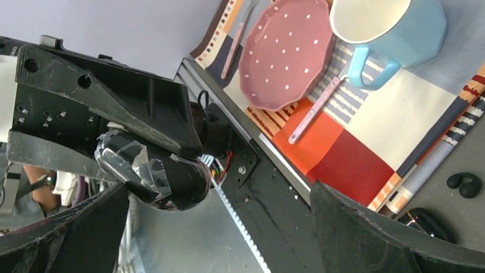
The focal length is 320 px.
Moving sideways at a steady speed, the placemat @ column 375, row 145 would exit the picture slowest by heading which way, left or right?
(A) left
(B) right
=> A
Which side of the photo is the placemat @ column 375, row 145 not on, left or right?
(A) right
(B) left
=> B
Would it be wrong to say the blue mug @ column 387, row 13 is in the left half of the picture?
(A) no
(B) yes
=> B
